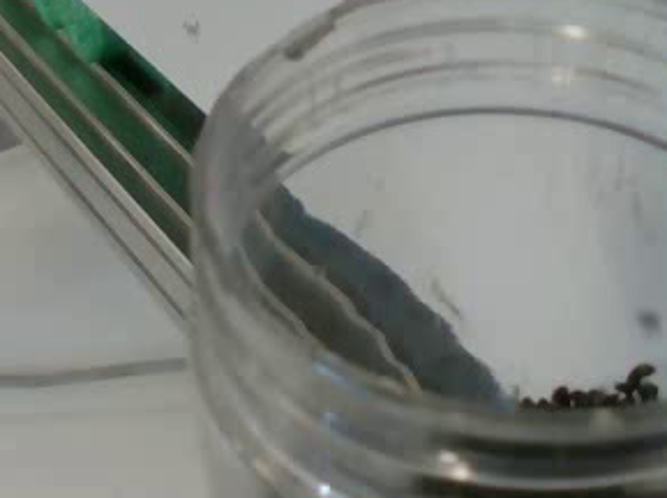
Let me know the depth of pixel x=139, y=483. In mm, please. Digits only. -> 747
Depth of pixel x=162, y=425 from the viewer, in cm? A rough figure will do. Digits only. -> 78
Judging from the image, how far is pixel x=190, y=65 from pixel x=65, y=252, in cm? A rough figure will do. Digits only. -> 30
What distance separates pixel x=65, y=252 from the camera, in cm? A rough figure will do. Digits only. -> 90
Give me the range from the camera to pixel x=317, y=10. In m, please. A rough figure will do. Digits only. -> 0.52
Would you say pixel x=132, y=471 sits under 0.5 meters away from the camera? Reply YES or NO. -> NO
